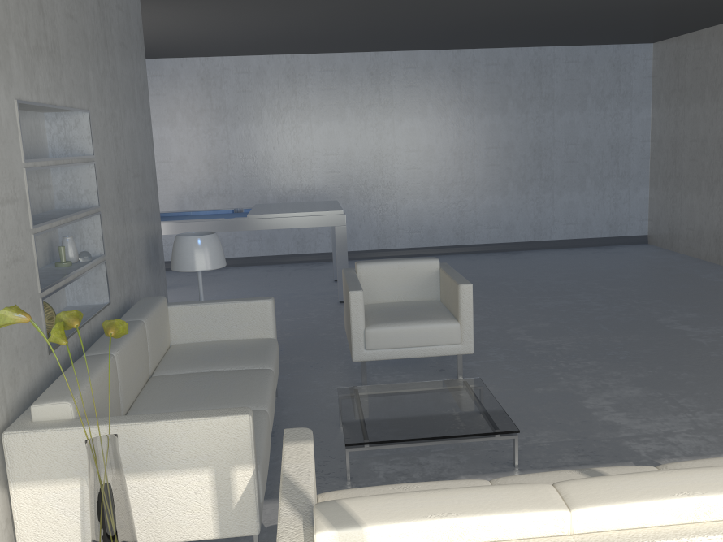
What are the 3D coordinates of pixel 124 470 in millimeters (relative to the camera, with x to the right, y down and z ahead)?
(-783, 658, 2398)

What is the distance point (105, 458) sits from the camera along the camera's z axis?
208 cm

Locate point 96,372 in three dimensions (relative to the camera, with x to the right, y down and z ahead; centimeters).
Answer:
(-100, 38, 273)

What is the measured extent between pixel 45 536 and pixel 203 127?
6.74 m

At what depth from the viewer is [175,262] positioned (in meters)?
4.52

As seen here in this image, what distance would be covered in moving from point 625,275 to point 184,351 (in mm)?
4981

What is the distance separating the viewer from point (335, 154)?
876 centimetres

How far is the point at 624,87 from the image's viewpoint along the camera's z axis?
890 cm

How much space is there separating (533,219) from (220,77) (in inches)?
166

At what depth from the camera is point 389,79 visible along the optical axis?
8653 millimetres

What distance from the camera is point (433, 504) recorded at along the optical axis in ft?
5.34

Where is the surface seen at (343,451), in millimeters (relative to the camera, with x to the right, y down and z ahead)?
(-88, 870, 3478)

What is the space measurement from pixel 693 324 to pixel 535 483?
4.25 meters

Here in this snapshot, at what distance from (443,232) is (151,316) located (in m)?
5.81

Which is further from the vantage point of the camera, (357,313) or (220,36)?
(220,36)

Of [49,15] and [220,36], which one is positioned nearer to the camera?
[49,15]

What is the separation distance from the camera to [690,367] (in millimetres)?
4439

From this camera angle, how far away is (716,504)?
1.62 meters

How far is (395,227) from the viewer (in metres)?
8.97

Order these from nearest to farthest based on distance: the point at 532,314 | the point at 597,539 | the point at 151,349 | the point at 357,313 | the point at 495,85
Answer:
the point at 597,539
the point at 151,349
the point at 357,313
the point at 532,314
the point at 495,85

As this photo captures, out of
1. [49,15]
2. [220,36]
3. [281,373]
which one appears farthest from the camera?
[220,36]

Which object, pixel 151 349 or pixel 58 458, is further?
pixel 151 349

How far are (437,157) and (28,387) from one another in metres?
6.82
